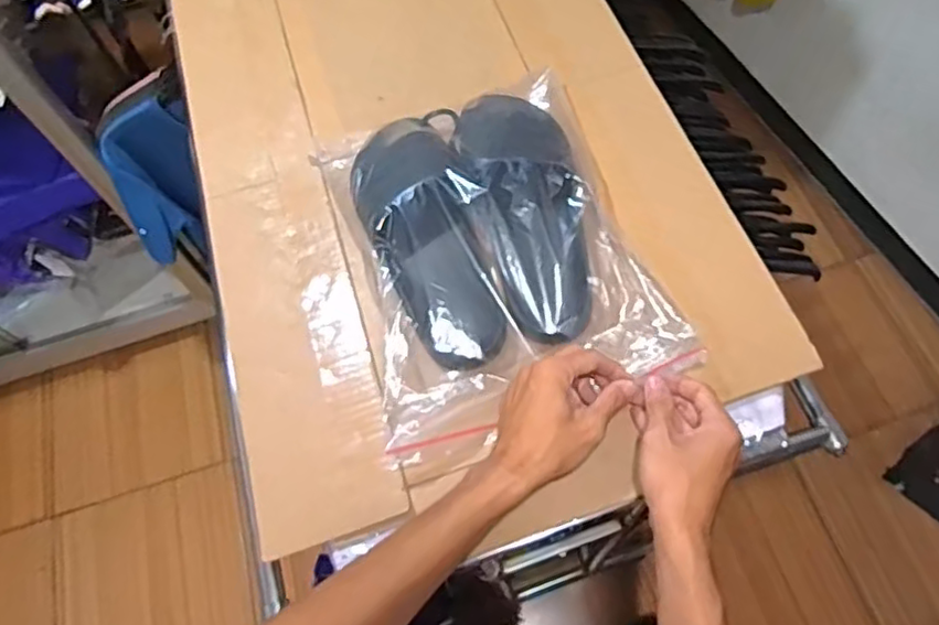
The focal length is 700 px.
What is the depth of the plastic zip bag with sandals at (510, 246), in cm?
65.9
